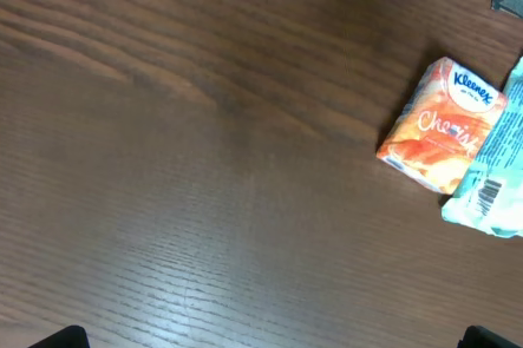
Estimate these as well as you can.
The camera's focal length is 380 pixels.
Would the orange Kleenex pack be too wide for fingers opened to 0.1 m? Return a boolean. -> False
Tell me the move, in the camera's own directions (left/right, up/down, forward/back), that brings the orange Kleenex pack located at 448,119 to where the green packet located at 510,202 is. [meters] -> Right 0.045 m / down 0.052 m / forward 0.007 m
